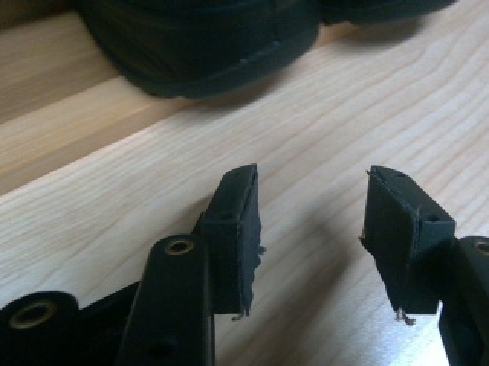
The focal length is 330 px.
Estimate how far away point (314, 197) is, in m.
0.124
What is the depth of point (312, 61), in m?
0.158
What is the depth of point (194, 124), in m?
0.136
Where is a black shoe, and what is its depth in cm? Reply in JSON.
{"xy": [191, 49], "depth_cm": 10.3}
